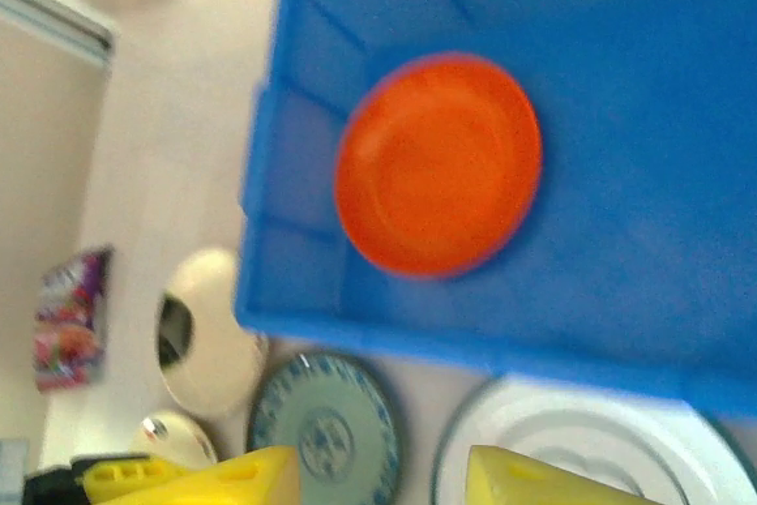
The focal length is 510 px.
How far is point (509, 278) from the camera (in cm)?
33.0
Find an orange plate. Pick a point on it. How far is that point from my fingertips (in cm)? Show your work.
Where the fingertips would meet: pixel (383, 471), depth ≈ 9.4 cm
Orange plate: pixel (439, 165), depth ≈ 35.7 cm
Ahead = object depth − fingertip depth = 35.7 − 9.4 = 26.3 cm
Right of the fingertips ≈ 4.3 cm
Down from the fingertips ≈ -12.0 cm
Straight-line distance = √(ahead² + right² + down²) = √(26.3² + 4.3² + (-12.0)²) = 29.2 cm
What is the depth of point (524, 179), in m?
0.315
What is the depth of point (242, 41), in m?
0.509
